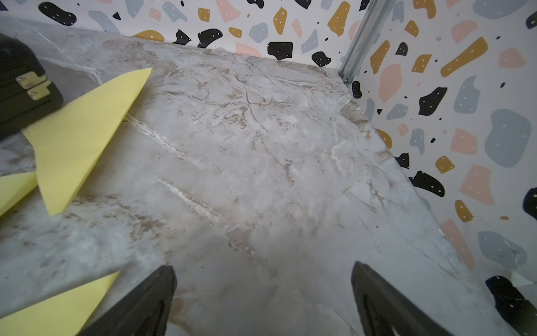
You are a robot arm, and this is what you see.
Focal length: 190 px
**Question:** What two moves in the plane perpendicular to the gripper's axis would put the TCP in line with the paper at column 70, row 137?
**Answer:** 180mm left / 34mm up

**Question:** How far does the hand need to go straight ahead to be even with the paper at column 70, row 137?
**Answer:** Approx. 101mm

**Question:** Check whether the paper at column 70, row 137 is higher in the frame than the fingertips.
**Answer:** Yes

